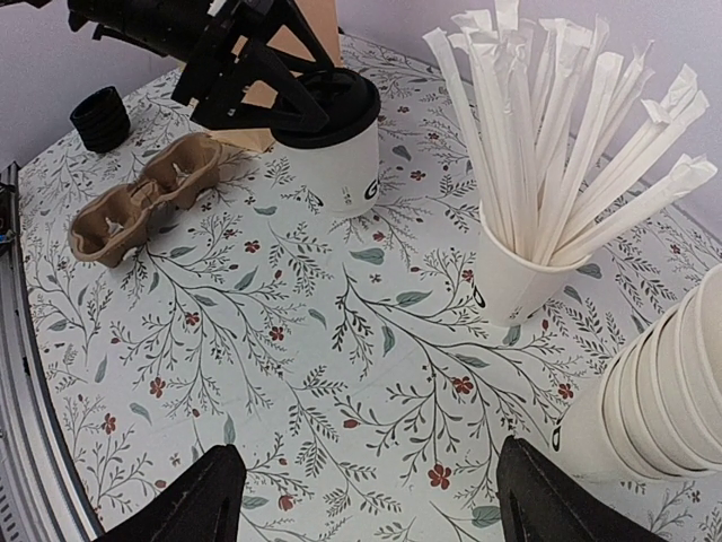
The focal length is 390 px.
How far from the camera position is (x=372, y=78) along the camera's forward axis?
22.46 inches

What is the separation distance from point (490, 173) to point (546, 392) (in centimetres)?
18.6

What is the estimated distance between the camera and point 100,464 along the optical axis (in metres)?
0.257

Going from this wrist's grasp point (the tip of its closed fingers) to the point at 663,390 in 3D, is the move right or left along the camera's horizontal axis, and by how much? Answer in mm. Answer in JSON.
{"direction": "right", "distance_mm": 124}

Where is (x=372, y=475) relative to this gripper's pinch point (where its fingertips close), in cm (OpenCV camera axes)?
(0.6, 10.0, 16.3)

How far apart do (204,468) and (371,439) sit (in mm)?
216

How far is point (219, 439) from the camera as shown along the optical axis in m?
0.275

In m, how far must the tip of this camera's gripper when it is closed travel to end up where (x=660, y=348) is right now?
0.135

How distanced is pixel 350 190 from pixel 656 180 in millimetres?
426

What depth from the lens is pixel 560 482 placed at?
2.60 inches

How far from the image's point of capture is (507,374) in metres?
0.294

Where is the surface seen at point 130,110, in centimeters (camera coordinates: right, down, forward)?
(-44.1, -30.0, 59.6)

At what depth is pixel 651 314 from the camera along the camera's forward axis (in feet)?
1.019

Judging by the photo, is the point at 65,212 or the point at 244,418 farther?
the point at 65,212

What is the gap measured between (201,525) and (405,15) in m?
0.732

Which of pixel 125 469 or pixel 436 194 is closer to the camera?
pixel 125 469

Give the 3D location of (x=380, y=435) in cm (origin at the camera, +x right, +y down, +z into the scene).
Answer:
(1.4, 12.6, 27.4)

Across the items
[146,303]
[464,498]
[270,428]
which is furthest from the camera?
[146,303]

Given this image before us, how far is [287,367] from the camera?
0.309m

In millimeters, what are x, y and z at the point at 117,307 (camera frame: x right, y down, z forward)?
(-260, 41, 350)

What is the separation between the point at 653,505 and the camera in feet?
0.694

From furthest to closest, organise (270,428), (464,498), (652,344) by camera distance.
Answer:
(270,428) > (464,498) > (652,344)

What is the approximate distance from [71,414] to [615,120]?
1.683 ft

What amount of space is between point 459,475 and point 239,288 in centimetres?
25.5

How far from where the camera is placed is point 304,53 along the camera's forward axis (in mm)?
466

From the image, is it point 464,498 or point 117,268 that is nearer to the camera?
point 464,498

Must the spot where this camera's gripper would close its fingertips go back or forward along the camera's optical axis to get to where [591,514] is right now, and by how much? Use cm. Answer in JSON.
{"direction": "back", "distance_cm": 4.0}
